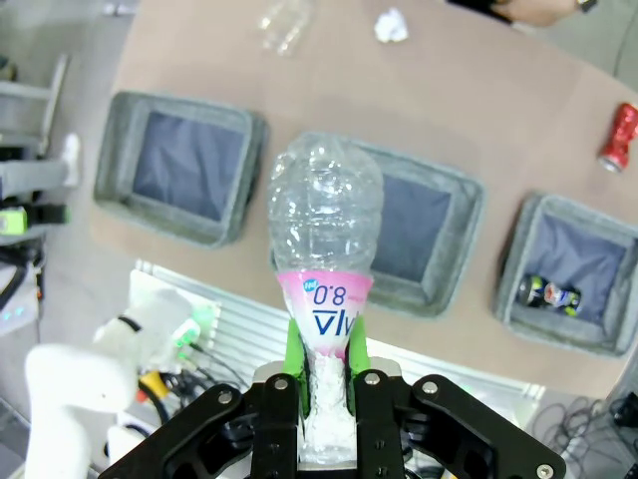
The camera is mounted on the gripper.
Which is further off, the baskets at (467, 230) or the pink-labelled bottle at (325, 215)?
the baskets
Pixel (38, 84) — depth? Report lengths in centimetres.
approx. 164.0 cm
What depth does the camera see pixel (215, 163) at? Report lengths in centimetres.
approx. 60.7 cm
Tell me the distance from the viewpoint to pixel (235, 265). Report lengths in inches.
approx. 25.2 in
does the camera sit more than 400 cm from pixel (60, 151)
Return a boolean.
false
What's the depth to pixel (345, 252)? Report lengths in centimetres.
approx. 12.7 cm
